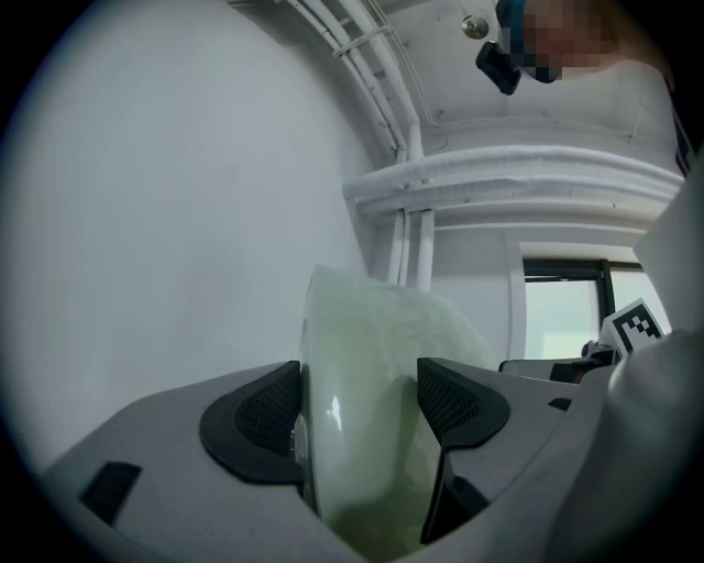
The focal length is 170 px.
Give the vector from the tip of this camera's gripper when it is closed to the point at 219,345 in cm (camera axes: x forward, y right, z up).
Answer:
(37.6, -50.1, -18.3)

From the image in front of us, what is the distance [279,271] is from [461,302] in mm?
1052

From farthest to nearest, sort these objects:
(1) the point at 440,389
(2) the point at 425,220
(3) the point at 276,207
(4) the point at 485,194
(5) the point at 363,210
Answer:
(5) the point at 363,210 > (2) the point at 425,220 > (4) the point at 485,194 > (3) the point at 276,207 > (1) the point at 440,389

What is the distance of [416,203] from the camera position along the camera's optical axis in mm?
982

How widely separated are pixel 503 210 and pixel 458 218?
0.33 meters

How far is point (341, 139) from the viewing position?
993 mm

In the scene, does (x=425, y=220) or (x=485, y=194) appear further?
(x=425, y=220)

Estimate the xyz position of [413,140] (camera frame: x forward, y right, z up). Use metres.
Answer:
(0.889, 0.395, 0.955)

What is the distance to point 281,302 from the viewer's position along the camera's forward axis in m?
0.71

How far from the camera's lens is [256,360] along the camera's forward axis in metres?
0.61

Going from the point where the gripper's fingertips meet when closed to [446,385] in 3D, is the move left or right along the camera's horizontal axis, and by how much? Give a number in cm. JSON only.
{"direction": "right", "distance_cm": 3.6}

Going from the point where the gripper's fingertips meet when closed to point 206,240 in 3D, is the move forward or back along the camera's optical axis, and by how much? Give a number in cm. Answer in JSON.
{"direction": "forward", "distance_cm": 33.7}

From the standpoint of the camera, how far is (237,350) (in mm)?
541

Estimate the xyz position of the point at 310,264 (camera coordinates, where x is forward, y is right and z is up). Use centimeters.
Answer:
(85.3, -23.0, 8.8)

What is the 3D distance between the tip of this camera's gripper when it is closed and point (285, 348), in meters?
0.75

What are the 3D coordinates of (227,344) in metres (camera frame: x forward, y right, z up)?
(0.510, -0.476, -0.239)

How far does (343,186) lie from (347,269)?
0.58m

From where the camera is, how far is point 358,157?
117.0cm

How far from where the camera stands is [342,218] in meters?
1.06

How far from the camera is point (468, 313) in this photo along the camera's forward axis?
2.952 feet

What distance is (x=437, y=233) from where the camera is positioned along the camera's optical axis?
115.1 cm

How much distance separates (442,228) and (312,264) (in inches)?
38.29

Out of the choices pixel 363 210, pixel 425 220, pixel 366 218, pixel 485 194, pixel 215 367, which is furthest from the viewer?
pixel 366 218

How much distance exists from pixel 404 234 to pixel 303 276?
701 millimetres

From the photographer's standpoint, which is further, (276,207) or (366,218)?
(366,218)

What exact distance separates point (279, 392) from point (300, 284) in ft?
2.54
